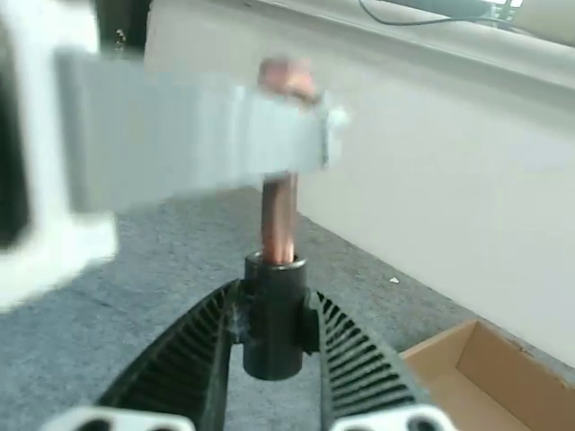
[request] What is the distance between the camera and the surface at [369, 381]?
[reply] About 8.5cm
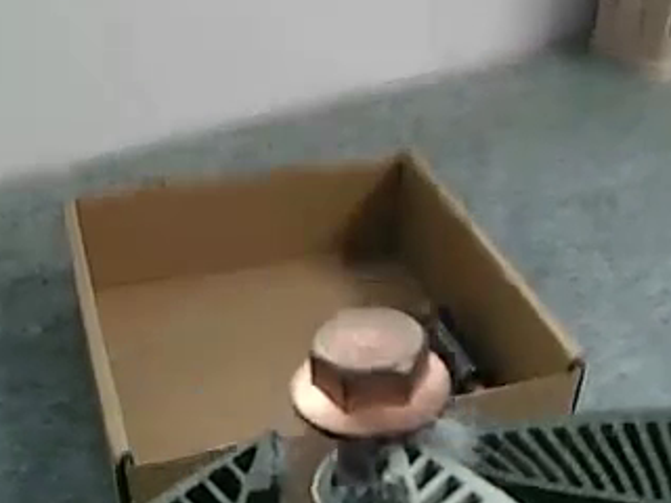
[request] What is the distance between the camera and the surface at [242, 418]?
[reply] About 34.6cm
